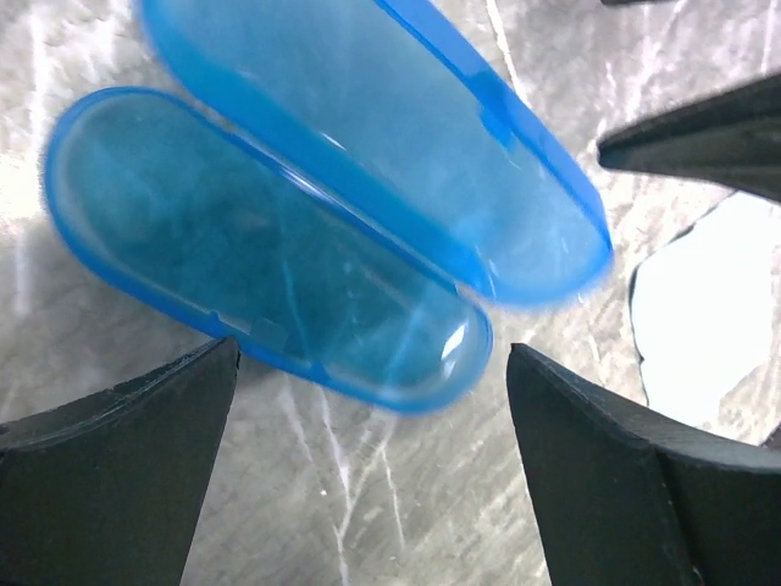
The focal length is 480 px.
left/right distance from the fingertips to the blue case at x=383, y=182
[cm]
0.3 cm to the right
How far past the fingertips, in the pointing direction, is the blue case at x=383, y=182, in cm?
6.7 cm
